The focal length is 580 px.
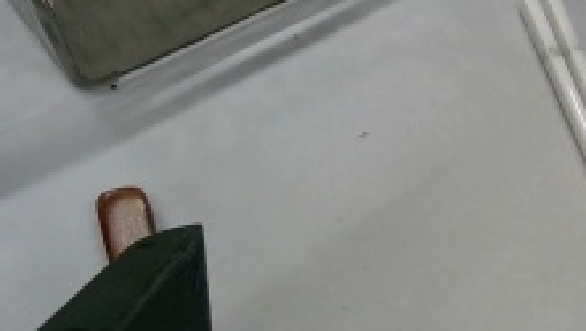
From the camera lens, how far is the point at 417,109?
0.737 feet

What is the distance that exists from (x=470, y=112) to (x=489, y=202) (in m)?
0.041

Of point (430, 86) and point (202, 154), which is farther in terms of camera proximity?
point (430, 86)

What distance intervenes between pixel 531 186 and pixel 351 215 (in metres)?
0.071

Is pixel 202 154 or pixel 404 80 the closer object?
pixel 202 154

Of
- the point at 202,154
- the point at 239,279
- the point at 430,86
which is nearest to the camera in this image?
the point at 239,279

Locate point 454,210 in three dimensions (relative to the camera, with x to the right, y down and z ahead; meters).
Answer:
(0.059, 0.016, 0.203)

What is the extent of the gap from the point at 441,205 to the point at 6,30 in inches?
6.81

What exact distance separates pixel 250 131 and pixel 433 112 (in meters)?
0.071

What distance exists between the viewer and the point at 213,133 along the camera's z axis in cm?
21.4

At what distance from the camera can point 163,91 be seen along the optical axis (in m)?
0.223

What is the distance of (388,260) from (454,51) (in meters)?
0.101

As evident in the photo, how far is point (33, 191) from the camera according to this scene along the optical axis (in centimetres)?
20.0

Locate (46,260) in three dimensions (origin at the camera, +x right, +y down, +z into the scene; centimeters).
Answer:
(-7.5, 3.0, 18.8)

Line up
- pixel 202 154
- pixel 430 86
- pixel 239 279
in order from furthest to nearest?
pixel 430 86 > pixel 202 154 > pixel 239 279

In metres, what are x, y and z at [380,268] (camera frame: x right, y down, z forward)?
(0.030, 0.035, 0.190)

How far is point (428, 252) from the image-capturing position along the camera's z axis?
0.635 feet

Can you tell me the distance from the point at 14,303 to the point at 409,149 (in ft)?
0.457

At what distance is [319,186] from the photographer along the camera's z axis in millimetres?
205

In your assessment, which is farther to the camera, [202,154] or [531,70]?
[531,70]

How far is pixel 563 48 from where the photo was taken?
0.807 ft

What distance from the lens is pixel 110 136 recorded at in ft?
0.696

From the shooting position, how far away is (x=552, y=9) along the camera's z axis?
0.848 ft
